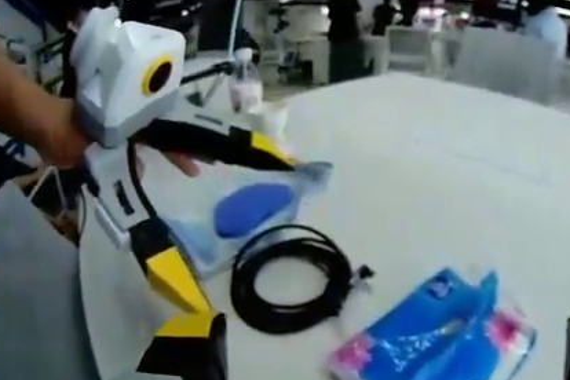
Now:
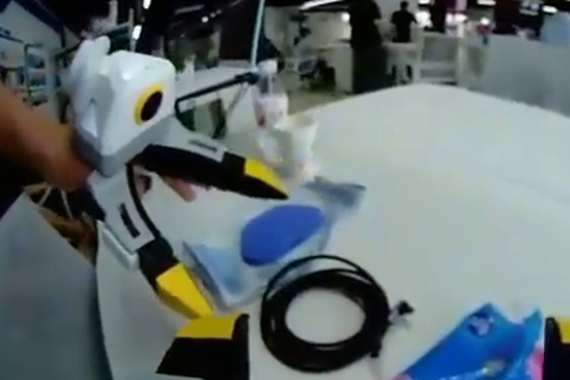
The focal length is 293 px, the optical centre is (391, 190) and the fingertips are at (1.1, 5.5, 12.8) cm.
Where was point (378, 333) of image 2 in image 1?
[340, 296]
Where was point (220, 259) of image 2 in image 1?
[195, 233]
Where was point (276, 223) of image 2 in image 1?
[247, 200]
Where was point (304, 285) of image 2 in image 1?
[273, 254]
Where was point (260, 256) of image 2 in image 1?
[233, 230]
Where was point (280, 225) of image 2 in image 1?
[251, 201]
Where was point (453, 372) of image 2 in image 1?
[412, 332]
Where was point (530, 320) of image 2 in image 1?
[486, 281]
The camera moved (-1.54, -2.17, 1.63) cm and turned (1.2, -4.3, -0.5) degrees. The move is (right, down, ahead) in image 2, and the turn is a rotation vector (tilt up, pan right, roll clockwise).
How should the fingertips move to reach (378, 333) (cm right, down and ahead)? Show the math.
In image 1: (340, 296)
Lens distortion: too large to triangulate
Depth ~ 20.7 cm
Right of the camera ~ -1.0 cm
Down from the camera ~ 11.1 cm
From the fingertips = (right, down, depth) - fingertips = (-1.0, 11.1, 20.7) - (1.1, 5.5, 12.8) = (-2.1, 5.6, 7.9) cm
Between the fingers? no
